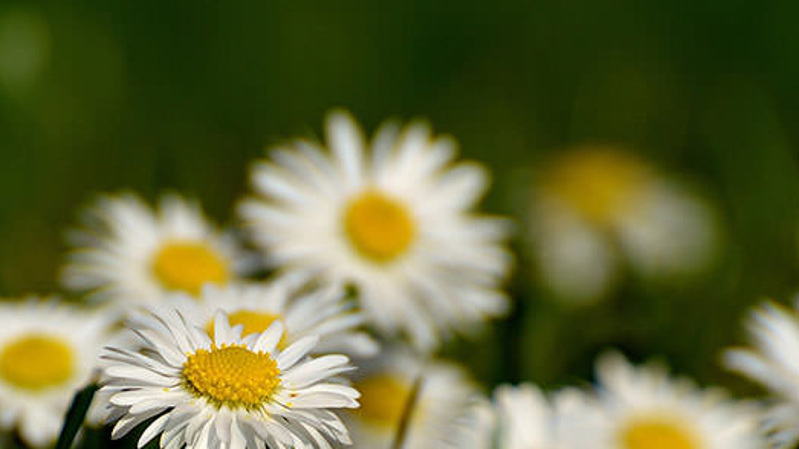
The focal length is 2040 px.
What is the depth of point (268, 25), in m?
0.265
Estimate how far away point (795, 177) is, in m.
0.226
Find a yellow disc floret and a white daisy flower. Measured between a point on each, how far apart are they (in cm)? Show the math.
Yellow disc floret: pixel (231, 376), depth ≈ 14.6 cm
White daisy flower: pixel (385, 225), depth ≈ 18.6 cm
Offset in the image plane ≈ 2.0 cm
Depth offset = 18.6 − 14.6 = 4.0 cm
Distance = √(offset in the image plane² + depth offset²) = √(2.0² + 4.0²) = 4.5 cm
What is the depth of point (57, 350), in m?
0.176
